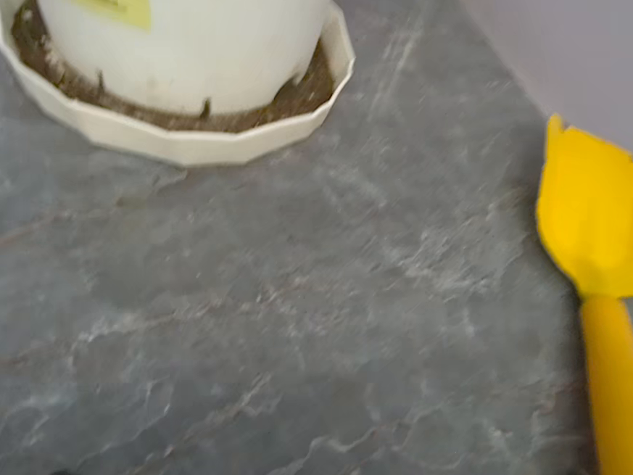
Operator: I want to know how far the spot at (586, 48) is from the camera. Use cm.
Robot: Approximately 35.1 centimeters.
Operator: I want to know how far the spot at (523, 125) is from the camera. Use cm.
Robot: Approximately 28.3 centimeters.
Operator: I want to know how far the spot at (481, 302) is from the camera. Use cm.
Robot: Approximately 20.0 centimeters.
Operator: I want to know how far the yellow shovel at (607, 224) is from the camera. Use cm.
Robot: Approximately 23.8 centimeters.
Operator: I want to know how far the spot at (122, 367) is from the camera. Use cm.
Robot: Approximately 15.0 centimeters.
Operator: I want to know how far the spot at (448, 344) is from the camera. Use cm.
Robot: Approximately 18.5 centimeters.
